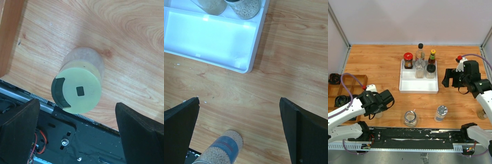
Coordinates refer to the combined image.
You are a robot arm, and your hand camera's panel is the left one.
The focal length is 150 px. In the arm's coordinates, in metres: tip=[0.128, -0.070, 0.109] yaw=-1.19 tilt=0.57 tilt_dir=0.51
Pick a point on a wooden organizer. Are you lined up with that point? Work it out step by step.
Wooden organizer: at (7, 38)
Where the gripper would land: (76, 105)
Gap right in the picture: about -0.109 m
Gap up in the picture: about 0.060 m
Picture right, in the arm's axes = (cos(yaw), sin(yaw)) = (cos(-1.19), sin(-1.19)) = (0.372, -0.928)
Picture up, in the arm's axes = (-sin(yaw), cos(yaw)) = (0.928, 0.372)
Move = gap right * picture right + gap up * picture up = -0.109 * (0.372, -0.928) + 0.060 * (0.928, 0.372) = (0.015, 0.123) m
Target = tip + move = (0.128, -0.070) + (0.015, 0.123) = (0.143, 0.053) m
Length of the move = sqrt(0.015^2 + 0.123^2) = 0.124 m
Lined up (within 0.02 m)? 0.124 >= 0.02, so no
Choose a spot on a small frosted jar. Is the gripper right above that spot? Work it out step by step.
Small frosted jar: at (76, 86)
Where the gripper would land: (76, 105)
Gap right in the picture: about 0.001 m
Gap up in the picture: about 0.020 m
Picture right, in the arm's axes = (cos(yaw), sin(yaw)) = (cos(-1.19), sin(-1.19)) = (0.372, -0.928)
Picture up, in the arm's axes = (-sin(yaw), cos(yaw)) = (0.928, 0.372)
Move = gap right * picture right + gap up * picture up = 0.001 * (0.372, -0.928) + 0.020 * (0.928, 0.372) = (0.019, 0.007) m
Target = tip + move = (0.128, -0.070) + (0.019, 0.007) = (0.147, -0.063) m
Length of the move = sqrt(0.019^2 + 0.007^2) = 0.02025 m
Lined up (within 0.02 m)? 0.02025 >= 0.02, so no
